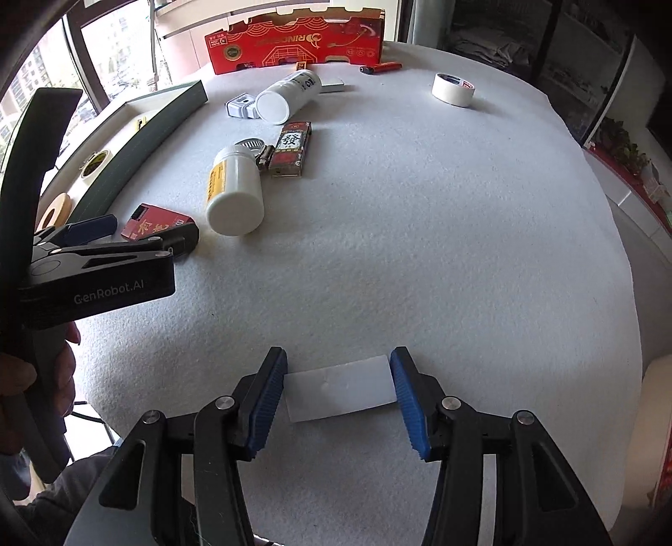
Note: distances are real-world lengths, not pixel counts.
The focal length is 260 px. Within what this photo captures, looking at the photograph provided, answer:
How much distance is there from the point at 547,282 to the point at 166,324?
257 mm

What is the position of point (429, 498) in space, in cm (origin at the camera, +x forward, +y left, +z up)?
(9.3, -4.6, -10.8)

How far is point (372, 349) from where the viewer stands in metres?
0.13

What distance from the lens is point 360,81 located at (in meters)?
0.26

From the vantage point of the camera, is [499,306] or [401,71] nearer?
[499,306]

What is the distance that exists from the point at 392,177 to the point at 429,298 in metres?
0.10

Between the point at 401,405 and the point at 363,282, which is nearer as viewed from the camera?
the point at 401,405

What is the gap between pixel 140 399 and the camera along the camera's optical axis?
11.1 cm

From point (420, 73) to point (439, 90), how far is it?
4.05 inches

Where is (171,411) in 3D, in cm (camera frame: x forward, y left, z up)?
(11.0, 9.4, -7.0)

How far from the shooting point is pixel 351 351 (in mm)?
127

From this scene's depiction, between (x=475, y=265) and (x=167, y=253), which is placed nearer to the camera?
(x=167, y=253)

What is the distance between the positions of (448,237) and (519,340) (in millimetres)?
80

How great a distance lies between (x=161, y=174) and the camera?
18.9 cm

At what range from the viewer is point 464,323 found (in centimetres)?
13.2

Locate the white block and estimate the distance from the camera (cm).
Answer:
[341, 394], 11.0 cm

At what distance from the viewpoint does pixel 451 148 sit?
195mm

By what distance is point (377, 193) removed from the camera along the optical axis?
0.556 feet
